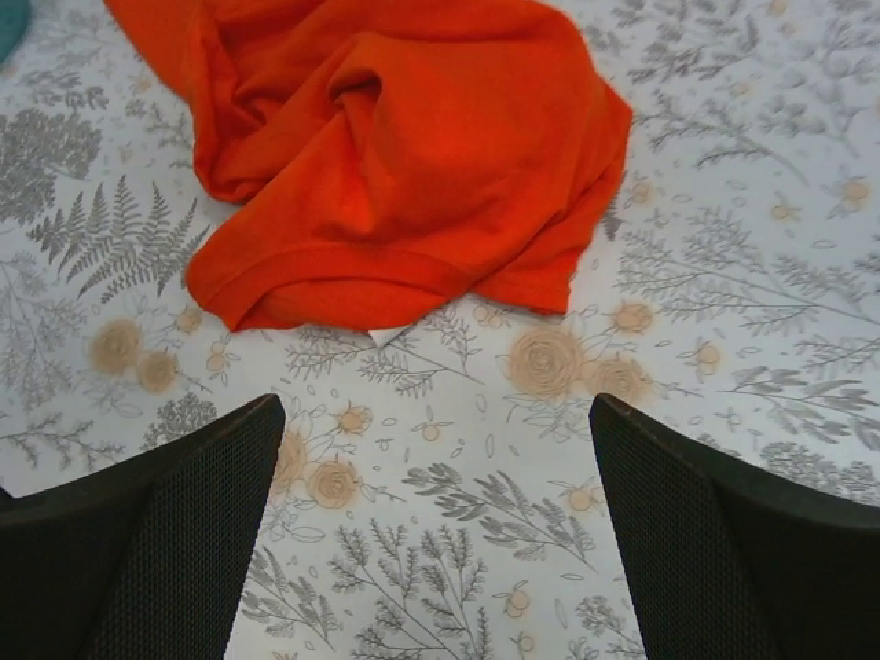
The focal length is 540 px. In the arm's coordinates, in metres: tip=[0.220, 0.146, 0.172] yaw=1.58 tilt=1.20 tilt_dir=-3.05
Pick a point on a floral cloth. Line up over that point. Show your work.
Floral cloth: at (435, 495)
Where the gripper would land: (495, 461)
Offset right in the image ~ -0.034 m
Offset up in the image ~ -0.018 m
Image right, in the arm's axes = (cos(yaw), sin(yaw)) = (cos(1.58), sin(1.58)) = (-0.009, 1.000)
Image up, in the arm's axes = (-sin(yaw), cos(yaw)) = (-1.000, -0.009)
Move = offset right * image right + offset up * image up = -0.034 * (-0.009, 1.000) + (-0.018) * (-1.000, -0.009) = (0.018, -0.034) m
Goal = tip + move = (0.220, 0.146) + (0.018, -0.034) = (0.238, 0.112) m
Length of the move = sqrt(0.018**2 + (-0.034)**2) = 0.038 m
Already lined up (within 0.02 m)? 0.038 >= 0.02, so no
